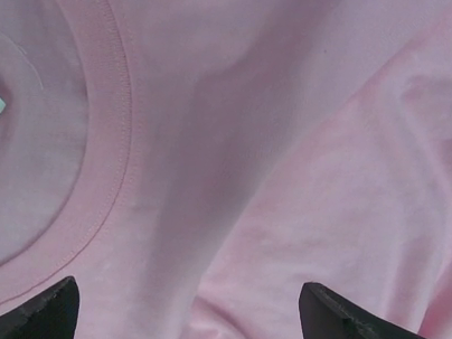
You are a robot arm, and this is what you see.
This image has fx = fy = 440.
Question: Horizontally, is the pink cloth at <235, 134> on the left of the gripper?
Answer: No.

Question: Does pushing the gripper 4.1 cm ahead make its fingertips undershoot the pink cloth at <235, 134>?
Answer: Yes.

